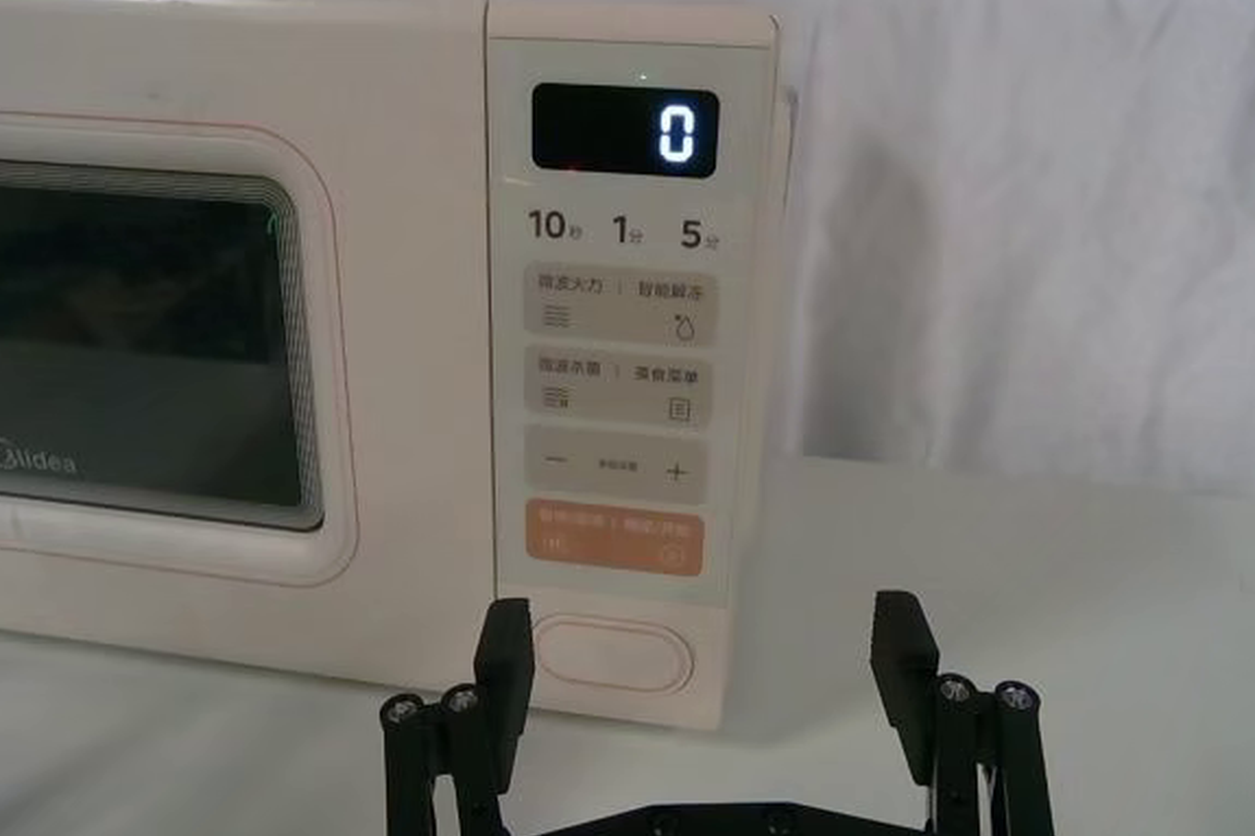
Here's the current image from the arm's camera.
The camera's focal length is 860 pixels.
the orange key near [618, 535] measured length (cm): 5.8
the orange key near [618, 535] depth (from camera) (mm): 275
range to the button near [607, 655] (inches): 11.4
